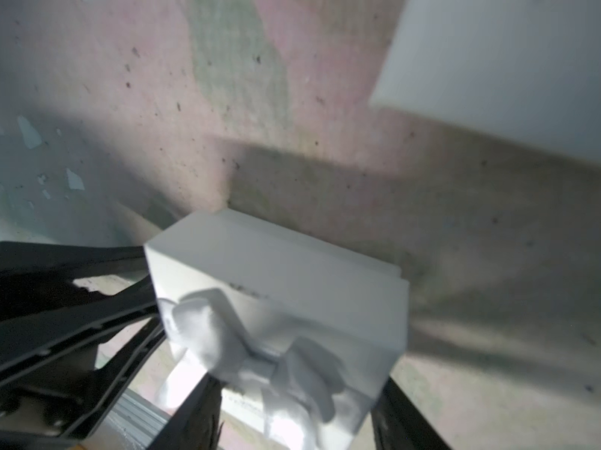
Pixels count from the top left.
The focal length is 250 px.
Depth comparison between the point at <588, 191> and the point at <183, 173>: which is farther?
point at <183, 173>

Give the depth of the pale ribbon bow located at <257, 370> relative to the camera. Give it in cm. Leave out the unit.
7.3

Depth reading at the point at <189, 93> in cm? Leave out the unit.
9.1

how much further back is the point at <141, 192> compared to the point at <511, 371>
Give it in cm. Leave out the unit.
3.7

